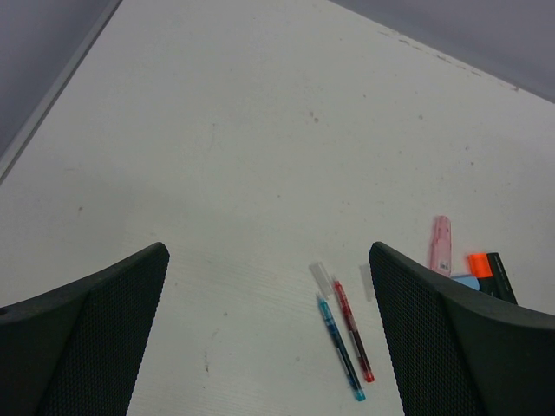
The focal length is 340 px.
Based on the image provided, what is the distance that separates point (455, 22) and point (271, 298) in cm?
56.9

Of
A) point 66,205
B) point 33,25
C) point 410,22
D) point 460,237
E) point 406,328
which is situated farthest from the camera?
point 410,22

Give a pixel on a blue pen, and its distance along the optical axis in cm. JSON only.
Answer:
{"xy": [340, 348], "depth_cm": 37.6}

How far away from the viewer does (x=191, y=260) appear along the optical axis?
371mm

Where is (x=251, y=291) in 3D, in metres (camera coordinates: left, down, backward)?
(0.036, 0.090, -0.377)

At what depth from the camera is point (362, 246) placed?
431 millimetres

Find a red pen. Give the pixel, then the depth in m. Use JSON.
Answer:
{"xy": [352, 329], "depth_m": 0.387}

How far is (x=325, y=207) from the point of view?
43.5cm

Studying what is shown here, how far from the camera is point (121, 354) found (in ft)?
0.355

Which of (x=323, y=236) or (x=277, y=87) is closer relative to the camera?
(x=323, y=236)

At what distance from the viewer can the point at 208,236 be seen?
1.263 ft

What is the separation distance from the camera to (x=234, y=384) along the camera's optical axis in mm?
343

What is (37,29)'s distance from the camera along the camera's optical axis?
1.273 feet

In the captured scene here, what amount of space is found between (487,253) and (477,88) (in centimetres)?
30.5

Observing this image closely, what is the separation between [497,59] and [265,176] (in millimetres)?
518

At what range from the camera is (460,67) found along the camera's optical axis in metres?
0.595

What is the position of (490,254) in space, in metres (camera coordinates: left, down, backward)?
(-0.289, 0.061, -0.466)

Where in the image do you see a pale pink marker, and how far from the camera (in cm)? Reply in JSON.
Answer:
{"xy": [440, 244], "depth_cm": 45.3}

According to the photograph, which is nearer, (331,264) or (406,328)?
(406,328)

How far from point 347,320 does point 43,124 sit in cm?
41.2
